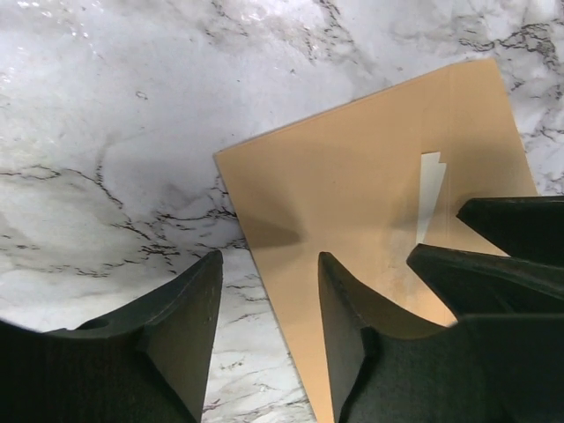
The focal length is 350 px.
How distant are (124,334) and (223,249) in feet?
0.300

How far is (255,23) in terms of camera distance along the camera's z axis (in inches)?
4.50

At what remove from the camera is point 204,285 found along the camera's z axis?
4.48 inches

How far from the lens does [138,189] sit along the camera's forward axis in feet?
0.412

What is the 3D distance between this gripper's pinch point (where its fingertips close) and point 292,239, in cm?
1.7

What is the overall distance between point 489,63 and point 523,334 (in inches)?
6.51

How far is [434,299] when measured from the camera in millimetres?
218

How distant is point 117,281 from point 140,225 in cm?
2.8

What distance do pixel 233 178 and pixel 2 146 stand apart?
74 mm

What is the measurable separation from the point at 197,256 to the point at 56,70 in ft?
0.271

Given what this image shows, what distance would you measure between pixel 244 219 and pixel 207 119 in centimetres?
4.5

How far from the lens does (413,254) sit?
0.155 metres

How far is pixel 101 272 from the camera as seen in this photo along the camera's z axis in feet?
0.445

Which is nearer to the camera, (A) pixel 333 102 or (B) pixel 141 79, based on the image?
(B) pixel 141 79

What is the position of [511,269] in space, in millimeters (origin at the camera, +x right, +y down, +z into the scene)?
(82, 19, 124)

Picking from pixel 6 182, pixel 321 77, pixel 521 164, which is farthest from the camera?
pixel 521 164

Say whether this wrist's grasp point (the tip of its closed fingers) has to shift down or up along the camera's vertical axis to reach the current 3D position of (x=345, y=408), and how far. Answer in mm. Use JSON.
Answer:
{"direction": "down", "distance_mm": 29}

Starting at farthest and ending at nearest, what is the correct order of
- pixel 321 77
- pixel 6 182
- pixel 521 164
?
pixel 521 164, pixel 321 77, pixel 6 182

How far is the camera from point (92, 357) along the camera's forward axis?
0.160 feet

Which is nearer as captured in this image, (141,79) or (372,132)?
(141,79)

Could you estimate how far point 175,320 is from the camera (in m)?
0.085

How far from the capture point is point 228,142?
13.0cm

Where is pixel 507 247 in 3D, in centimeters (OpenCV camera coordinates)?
(11.2, 1.6, 17.3)

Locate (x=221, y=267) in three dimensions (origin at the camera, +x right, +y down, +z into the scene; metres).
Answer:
(-0.027, 0.022, 0.145)

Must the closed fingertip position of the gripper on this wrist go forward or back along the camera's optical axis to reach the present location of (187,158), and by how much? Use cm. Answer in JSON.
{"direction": "back", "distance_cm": 2.2}

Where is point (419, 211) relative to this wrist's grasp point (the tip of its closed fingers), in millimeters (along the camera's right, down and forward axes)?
(77, -21, 31)

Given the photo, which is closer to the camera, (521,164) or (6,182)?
(6,182)
